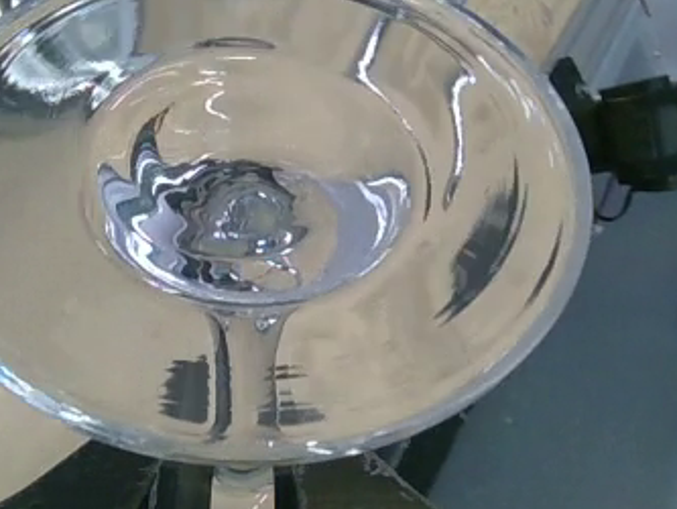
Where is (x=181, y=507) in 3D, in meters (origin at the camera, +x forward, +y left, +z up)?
(0.094, 0.019, -0.030)

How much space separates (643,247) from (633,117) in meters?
0.272

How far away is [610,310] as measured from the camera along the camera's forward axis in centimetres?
81.0

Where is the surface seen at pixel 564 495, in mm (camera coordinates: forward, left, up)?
(726, -200, -215)

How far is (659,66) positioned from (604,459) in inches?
18.45

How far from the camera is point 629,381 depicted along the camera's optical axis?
32.67 inches

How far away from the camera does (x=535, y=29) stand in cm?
75.2

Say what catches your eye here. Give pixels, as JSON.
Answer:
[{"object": "clear wine glass", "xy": [242, 204]}]

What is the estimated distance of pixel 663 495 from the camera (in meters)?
0.874

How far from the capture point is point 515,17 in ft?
2.390

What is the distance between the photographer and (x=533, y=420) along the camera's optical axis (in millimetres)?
697

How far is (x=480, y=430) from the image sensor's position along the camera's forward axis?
64.2 cm

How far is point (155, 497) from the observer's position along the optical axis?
81 mm

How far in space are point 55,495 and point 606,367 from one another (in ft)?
2.552
